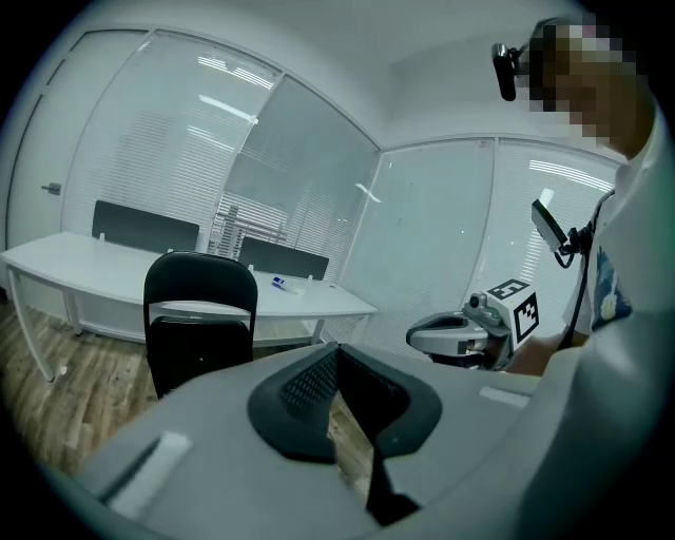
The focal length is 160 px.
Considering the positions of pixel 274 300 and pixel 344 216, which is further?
pixel 344 216

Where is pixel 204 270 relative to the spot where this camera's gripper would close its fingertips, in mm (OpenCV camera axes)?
(-483, -44, 375)

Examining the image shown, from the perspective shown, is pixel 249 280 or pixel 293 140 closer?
pixel 249 280

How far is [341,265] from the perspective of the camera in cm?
168.0

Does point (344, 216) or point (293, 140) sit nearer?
point (293, 140)

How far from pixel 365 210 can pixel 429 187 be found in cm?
67.3

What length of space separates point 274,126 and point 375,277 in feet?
4.85

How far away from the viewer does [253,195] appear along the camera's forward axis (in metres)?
1.00

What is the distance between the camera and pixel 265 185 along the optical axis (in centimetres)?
102.7

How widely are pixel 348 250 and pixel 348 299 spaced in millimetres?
563

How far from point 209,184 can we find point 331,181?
976 mm

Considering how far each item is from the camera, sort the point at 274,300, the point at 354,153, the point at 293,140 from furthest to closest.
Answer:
1. the point at 354,153
2. the point at 293,140
3. the point at 274,300

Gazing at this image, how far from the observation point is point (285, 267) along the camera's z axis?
4.188 feet

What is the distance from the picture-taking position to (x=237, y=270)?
1.852ft

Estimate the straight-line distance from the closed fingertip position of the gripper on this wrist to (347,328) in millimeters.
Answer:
1521

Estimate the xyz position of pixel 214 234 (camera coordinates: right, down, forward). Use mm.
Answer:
(-810, -226, 917)

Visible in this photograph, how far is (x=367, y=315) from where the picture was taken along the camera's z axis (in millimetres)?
1233

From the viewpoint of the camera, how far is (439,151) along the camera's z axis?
3.418ft

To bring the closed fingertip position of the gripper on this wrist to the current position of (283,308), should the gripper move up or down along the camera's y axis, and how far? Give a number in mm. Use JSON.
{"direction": "down", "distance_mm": 154}

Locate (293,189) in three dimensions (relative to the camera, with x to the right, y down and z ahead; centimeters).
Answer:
(-32.0, -62.2, 116.0)

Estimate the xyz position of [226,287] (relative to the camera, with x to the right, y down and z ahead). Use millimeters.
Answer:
(-422, 76, 549)

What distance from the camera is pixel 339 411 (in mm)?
938

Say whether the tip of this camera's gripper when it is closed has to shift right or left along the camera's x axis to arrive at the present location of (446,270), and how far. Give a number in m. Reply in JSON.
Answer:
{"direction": "right", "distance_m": 0.748}

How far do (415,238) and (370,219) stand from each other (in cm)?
52.3

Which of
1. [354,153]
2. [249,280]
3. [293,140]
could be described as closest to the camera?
[249,280]

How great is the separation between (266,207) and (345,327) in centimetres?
130.7

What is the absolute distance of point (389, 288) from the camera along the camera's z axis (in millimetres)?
1249
